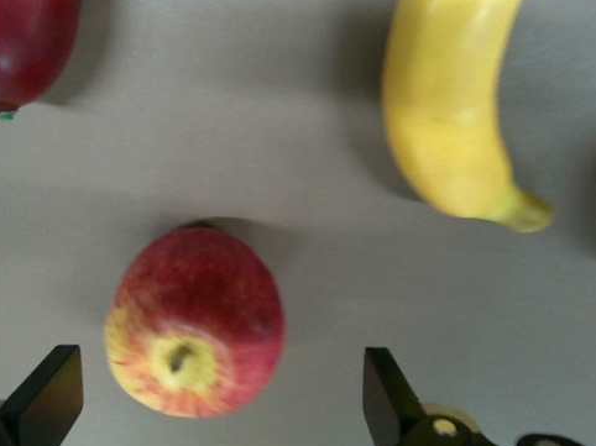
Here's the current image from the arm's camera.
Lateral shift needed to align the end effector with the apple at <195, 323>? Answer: 0.9 centimeters left.
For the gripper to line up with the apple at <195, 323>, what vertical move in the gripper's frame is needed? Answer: 1.6 centimeters up.
